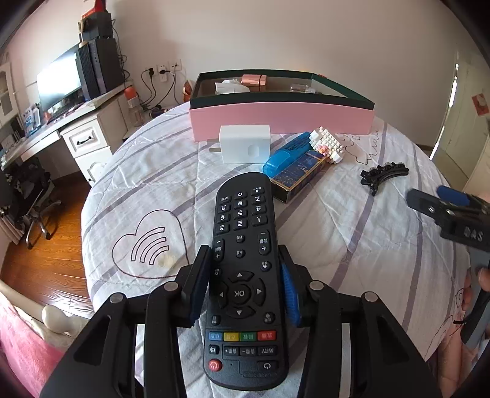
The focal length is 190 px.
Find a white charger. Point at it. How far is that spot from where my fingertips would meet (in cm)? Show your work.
Where the fingertips would meet: at (240, 250), depth ≈ 13.1 cm
White charger: at (245, 144), depth ≈ 17.4 cm
Ahead = object depth − fingertip depth = 17.4 − 13.1 = 4.3 cm
Right of the fingertips ≈ 0.5 cm
Down from the fingertips ≈ -8.9 cm
Total distance = √(ahead² + right² + down²) = √(4.3² + 0.5² + (-8.9)²) = 9.9 cm
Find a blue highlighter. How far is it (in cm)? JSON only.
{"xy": [286, 153], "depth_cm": 17.9}
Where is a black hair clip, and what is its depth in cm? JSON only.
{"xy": [384, 174], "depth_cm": 16.3}
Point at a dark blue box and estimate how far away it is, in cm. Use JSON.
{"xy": [302, 176], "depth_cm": 15.6}
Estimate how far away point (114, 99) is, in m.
0.773
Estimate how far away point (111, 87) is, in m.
0.766
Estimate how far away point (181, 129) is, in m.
0.255
